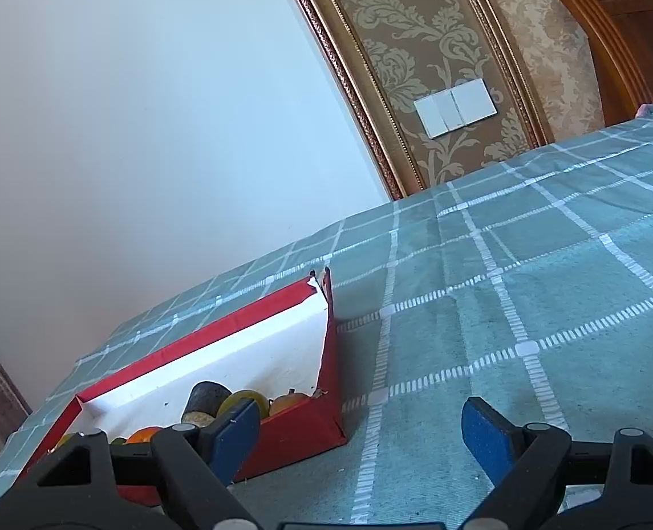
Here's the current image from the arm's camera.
Estimate the camera's range to point 291,136. I need it in centimeters. Answer in a sentence.
Its depth is about 91.7 cm.
I'd like the distance from the camera to point 495,7. I need it in centimeters. Answer in a sentence.
The depth is 80.2 cm.
Which is nearer to the camera, would you say: point 407,224 or point 330,244? Answer in a sentence.
It's point 407,224.
